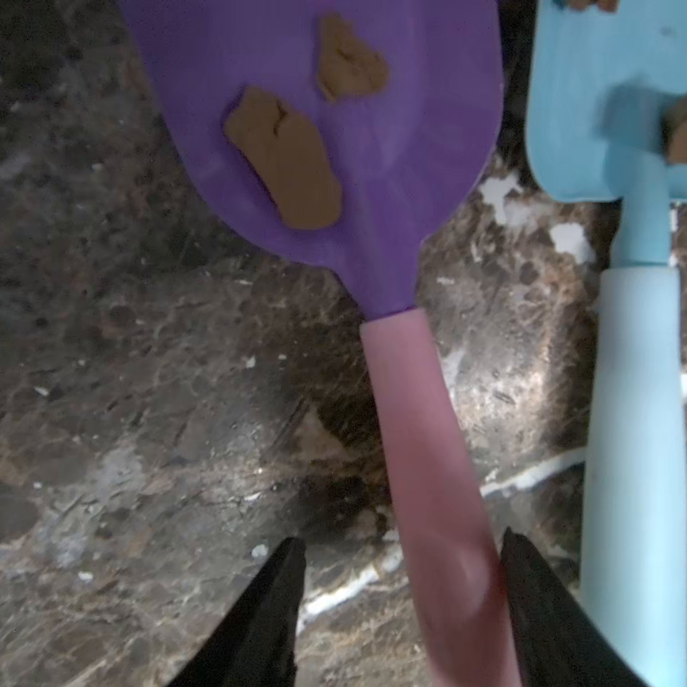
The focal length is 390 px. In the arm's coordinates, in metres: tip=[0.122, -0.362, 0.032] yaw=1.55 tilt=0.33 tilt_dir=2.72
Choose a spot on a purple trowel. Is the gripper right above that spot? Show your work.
Purple trowel: pixel (411, 178)
Going straight down, the gripper lands at: (398, 551)
Offset right in the picture ≈ 0.005 m
Offset up in the picture ≈ 0.084 m
Picture right, in the arm's axes = (cos(yaw), sin(yaw)) = (cos(1.55), sin(1.55)) = (0.021, 1.000)
Picture up, in the arm's axes = (-sin(yaw), cos(yaw)) = (-1.000, 0.021)
Move = offset right × picture right + offset up × picture up = 0.005 × (0.021, 1.000) + 0.084 × (-1.000, 0.021) = (-0.084, 0.007) m
Goal = tip + move = (0.122, -0.362) + (-0.084, 0.007) = (0.038, -0.355) m
Distance to move = √((-0.084)² + 0.007²) = 0.084 m
Lined up (within 0.02 m)? 0.084 ≥ 0.02, so no
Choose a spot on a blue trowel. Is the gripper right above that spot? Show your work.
Blue trowel: pixel (637, 415)
Going straight down, the gripper lands at: (398, 551)
Offset right in the picture ≈ 0.059 m
Offset up in the picture ≈ 0.030 m
Picture right, in the arm's axes = (cos(yaw), sin(yaw)) = (cos(1.55), sin(1.55)) = (0.021, 1.000)
Picture up, in the arm's axes = (-sin(yaw), cos(yaw)) = (-1.000, 0.021)
Move = offset right × picture right + offset up × picture up = 0.059 × (0.021, 1.000) + 0.030 × (-1.000, 0.021) = (-0.029, 0.060) m
Goal = tip + move = (0.122, -0.362) + (-0.029, 0.060) = (0.093, -0.302) m
Distance to move = √((-0.029)² + 0.060²) = 0.067 m
Lined up (within 0.02 m)? 0.067 ≥ 0.02, so no
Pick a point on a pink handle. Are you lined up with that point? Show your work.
Pink handle: pixel (422, 429)
Going straight down, the gripper lands at: (398, 551)
Offset right in the picture ≈ 0.004 m
Offset up in the picture ≈ 0.031 m
Picture right, in the arm's axes = (cos(yaw), sin(yaw)) = (cos(1.55), sin(1.55)) = (0.021, 1.000)
Picture up, in the arm's axes = (-sin(yaw), cos(yaw)) = (-1.000, 0.021)
Move = offset right × picture right + offset up × picture up = 0.004 × (0.021, 1.000) + 0.031 × (-1.000, 0.021) = (-0.031, 0.005) m
Goal = tip + move = (0.122, -0.362) + (-0.031, 0.005) = (0.091, -0.357) m
Distance to move = √((-0.031)² + 0.005²) = 0.031 m
Lined up (within 0.02 m)? 0.031 ≥ 0.02, so no
